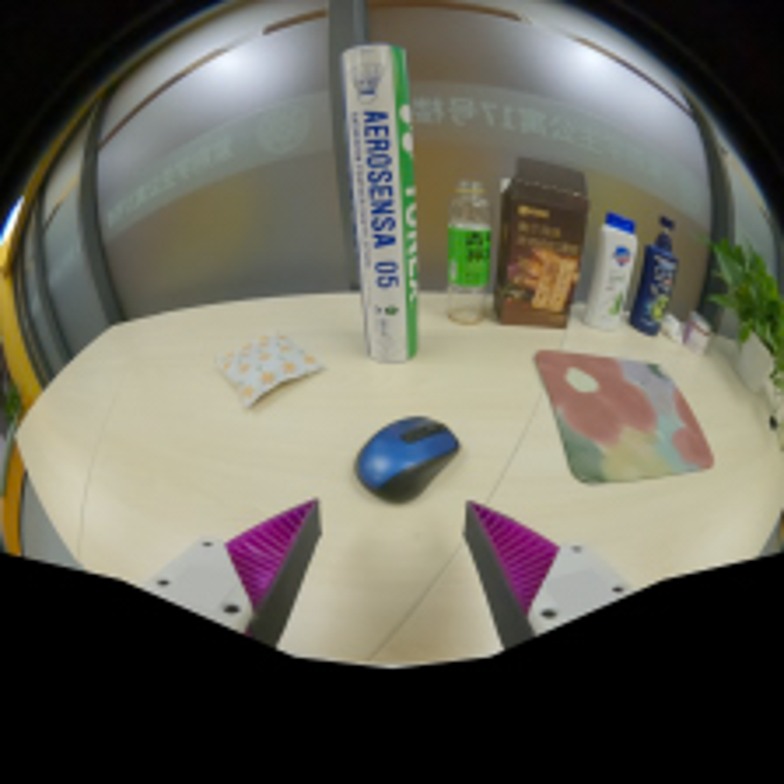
<question>Between the brown box located at (x=544, y=204) and the mouse, which one is actually bigger?</question>
<answer>The brown box</answer>
<question>versus the white bottle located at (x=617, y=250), is the mouse farther or closer in camera depth?</question>
<answer>Closer</answer>
<question>To get the white bottle to the mouse, which way does it have to go in the frame: down or up?</question>
<answer>Down</answer>
<question>In the wrist camera image, does the brown box located at (x=544, y=204) need to be moved right or left to be at the small white speckled packet?</question>
<answer>Left</answer>
<question>camera fixed. does the white bottle move left or right to get centred horizontally?</question>
<answer>Left</answer>
<question>From the camera's view, to reach the small white speckled packet, which way must the mouse travel horizontally?</question>
<answer>Left</answer>
<question>Starting from the brown box located at (x=544, y=204), which way in the image do you go to reach the mouse: up or down?</question>
<answer>Down</answer>
